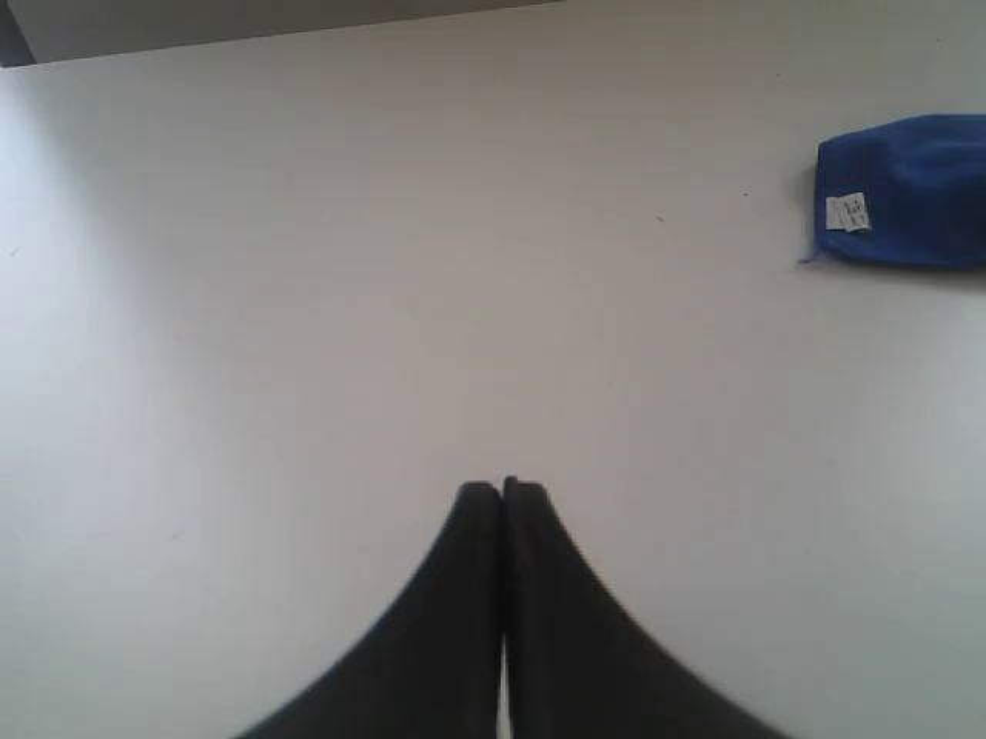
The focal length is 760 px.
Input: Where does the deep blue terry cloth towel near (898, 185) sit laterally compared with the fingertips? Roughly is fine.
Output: The horizontal offset in the image from the tool tip to the deep blue terry cloth towel near (898, 185) is 8 inches right.
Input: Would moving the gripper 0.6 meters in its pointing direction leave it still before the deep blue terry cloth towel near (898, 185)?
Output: No
